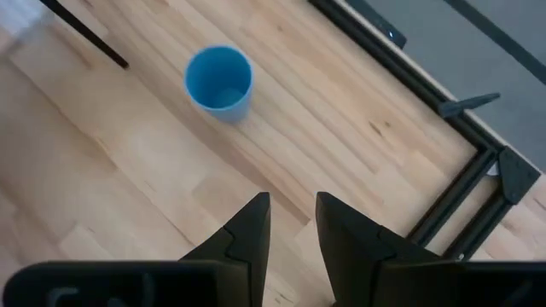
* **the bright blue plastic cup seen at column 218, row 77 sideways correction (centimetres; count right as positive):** -8.2
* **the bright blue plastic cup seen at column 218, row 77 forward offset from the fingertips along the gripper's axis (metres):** 0.300
